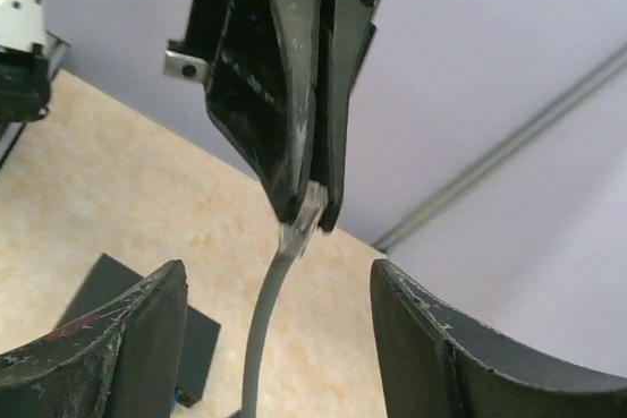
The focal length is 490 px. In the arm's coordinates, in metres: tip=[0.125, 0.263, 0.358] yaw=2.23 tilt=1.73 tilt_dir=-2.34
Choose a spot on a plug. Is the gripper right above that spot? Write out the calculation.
Plug: at (310, 210)
Spot straight below the gripper: below the image
Error right in the image ≈ -0.005 m
Error up in the image ≈ 0.009 m
Image right, in the arm's axes = (cos(yaw), sin(yaw)) = (cos(2.23), sin(2.23)) = (-0.612, 0.790)
Image up, in the arm's axes = (-sin(yaw), cos(yaw)) = (-0.790, -0.612)
Move = error right × image right + error up × image up = -0.005 × (-0.612, 0.790) + 0.009 × (-0.790, -0.612) = (-0.004, -0.009) m
Goal = tip + move = (0.125, 0.263) + (-0.004, -0.009) = (0.121, 0.254) m
Length of the move = √((-0.004)² + (-0.009)²) = 0.010 m
Lined up (within 0.02 m)? 0.010 < 0.02, so yes
